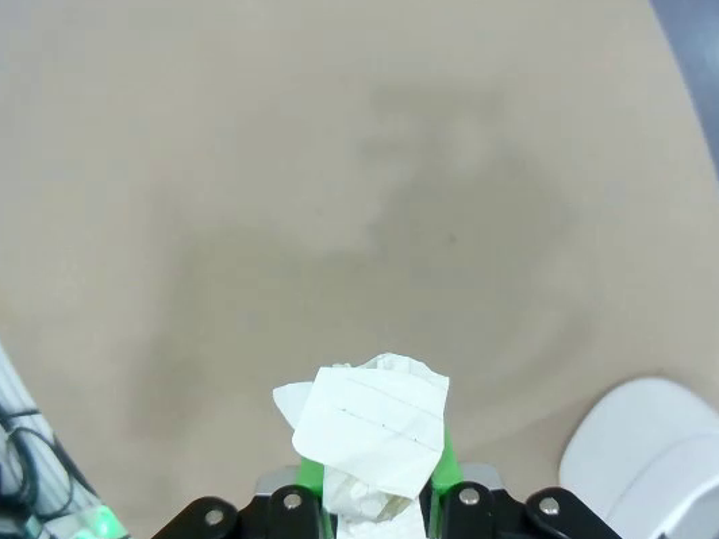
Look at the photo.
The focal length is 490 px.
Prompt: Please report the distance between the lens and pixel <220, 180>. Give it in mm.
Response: 317 millimetres

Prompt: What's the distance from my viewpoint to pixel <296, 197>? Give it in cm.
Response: 31.7 centimetres

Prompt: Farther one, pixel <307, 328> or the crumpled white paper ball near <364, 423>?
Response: pixel <307, 328>

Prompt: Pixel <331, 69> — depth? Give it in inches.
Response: 11.7 inches

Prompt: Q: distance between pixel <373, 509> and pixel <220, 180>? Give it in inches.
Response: 10.2 inches

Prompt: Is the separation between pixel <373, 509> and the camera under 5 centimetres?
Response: no

